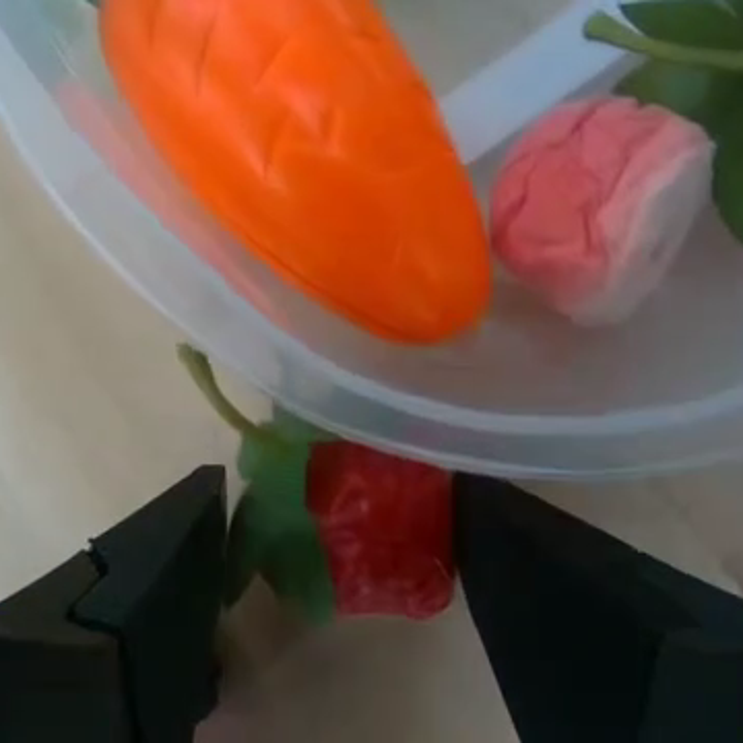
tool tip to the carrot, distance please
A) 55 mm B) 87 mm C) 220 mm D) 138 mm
A)
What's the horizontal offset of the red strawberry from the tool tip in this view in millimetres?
4 mm right.
